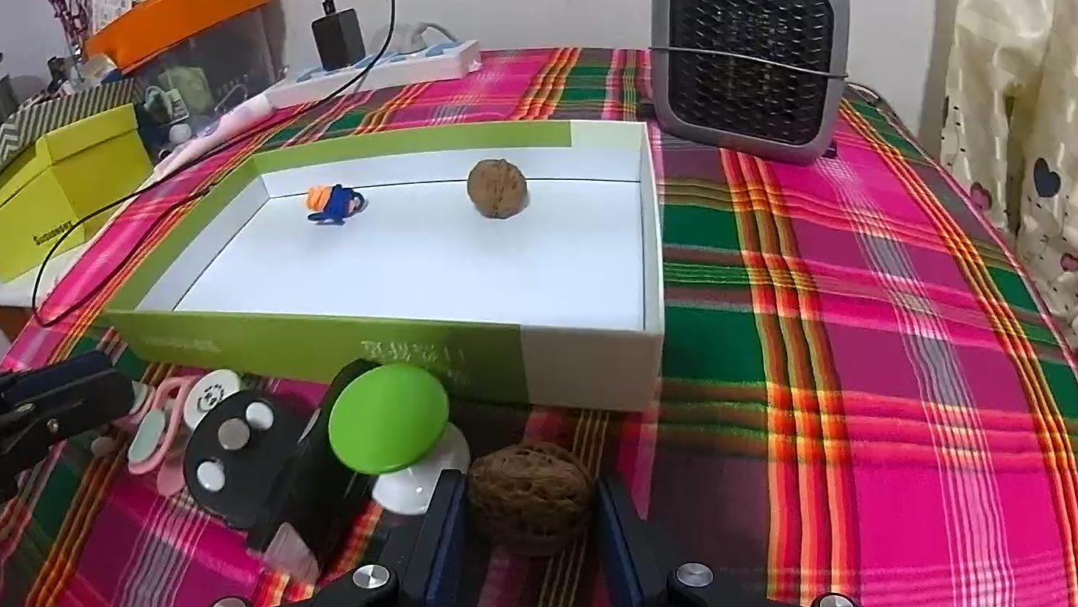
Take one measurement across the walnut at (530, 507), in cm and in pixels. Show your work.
Actual span ≈ 2.9 cm
Opposite edges: (530, 441), (530, 557)
Span in the image = 557 − 441 = 116 px
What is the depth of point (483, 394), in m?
0.15
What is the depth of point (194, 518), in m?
0.13
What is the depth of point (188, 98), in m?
0.44
